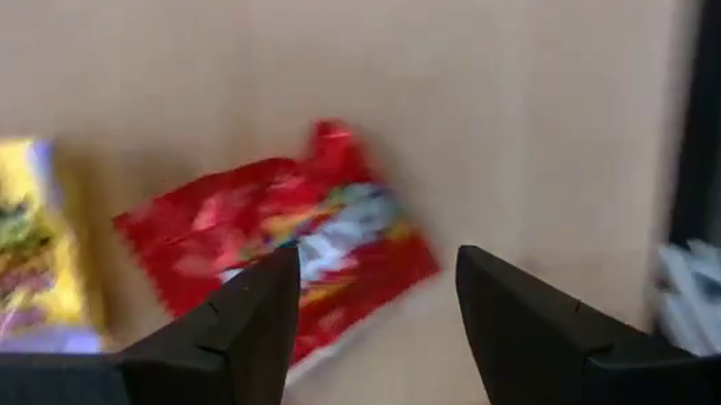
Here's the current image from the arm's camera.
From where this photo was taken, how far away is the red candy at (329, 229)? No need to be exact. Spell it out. fourteen centimetres
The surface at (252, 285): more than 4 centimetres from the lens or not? yes
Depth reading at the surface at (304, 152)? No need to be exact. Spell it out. fourteen centimetres
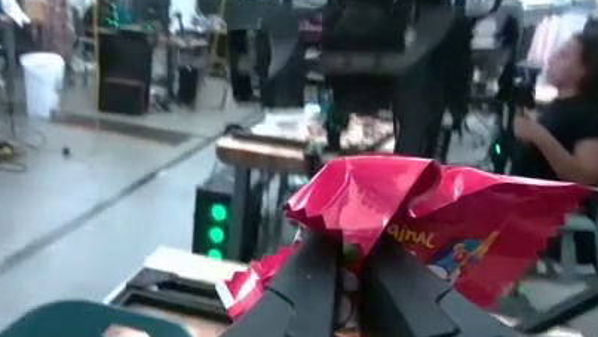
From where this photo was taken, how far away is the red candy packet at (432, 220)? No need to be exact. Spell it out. ten centimetres
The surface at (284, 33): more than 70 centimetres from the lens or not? no
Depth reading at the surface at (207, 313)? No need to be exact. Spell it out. seventy-two centimetres
